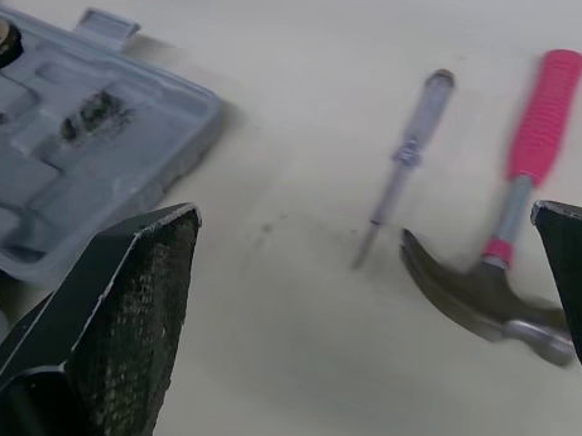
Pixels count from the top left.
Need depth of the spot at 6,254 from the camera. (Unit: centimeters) 19.9 centimeters.
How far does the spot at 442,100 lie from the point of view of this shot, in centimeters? 25.0 centimeters.
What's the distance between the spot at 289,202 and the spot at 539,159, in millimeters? 114 millimeters.
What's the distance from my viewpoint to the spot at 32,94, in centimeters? 26.8 centimeters.
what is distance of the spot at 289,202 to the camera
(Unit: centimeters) 21.9 centimeters.
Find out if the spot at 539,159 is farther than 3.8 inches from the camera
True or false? True.
